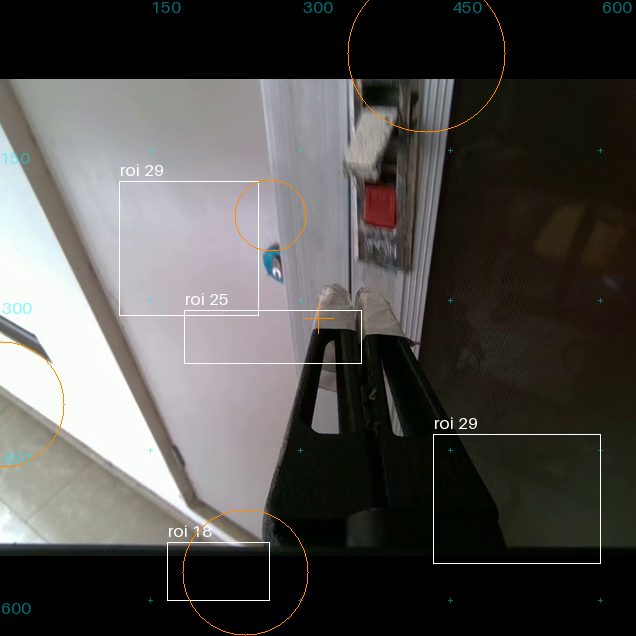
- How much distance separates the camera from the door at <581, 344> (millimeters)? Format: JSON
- {"answer_mm": 176}
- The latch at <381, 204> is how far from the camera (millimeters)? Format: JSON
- {"answer_mm": 173}
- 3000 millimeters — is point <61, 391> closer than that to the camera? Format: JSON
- {"answer": true}
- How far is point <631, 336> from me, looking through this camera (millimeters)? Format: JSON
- {"answer_mm": 163}
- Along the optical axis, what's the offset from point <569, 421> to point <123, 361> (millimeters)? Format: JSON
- {"answer_mm": 796}
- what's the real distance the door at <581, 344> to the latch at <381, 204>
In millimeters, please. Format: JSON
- {"answer_mm": 101}
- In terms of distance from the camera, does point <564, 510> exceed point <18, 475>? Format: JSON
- {"answer": false}
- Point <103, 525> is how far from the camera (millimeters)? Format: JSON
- {"answer_mm": 1515}
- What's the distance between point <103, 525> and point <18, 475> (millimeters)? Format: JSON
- {"answer_mm": 465}
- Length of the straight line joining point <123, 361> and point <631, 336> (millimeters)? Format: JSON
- {"answer_mm": 1019}
